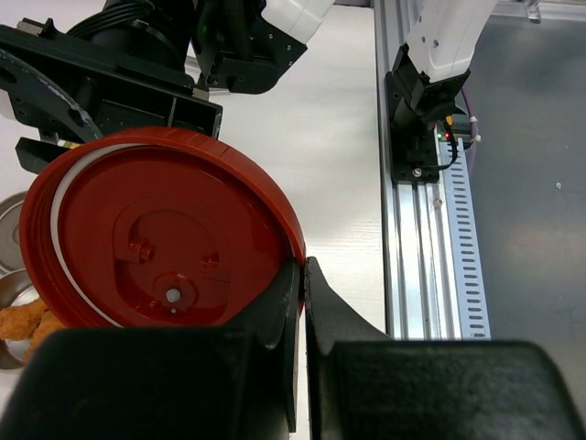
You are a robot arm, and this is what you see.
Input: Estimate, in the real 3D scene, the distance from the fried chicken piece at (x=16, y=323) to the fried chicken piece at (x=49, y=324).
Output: 39 millimeters
